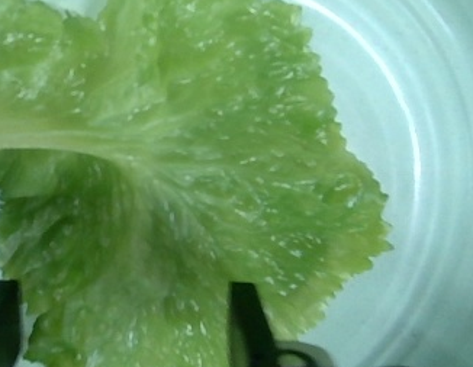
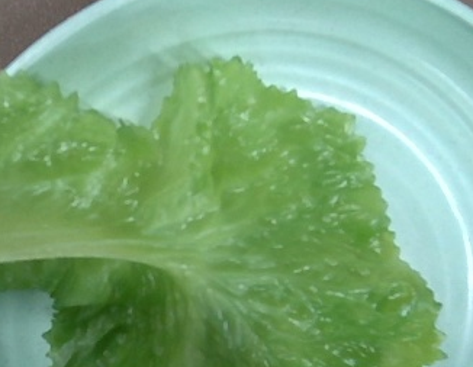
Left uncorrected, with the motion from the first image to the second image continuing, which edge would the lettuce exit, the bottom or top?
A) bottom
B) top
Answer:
A
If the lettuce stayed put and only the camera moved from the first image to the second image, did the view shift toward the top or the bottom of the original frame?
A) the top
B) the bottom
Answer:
A
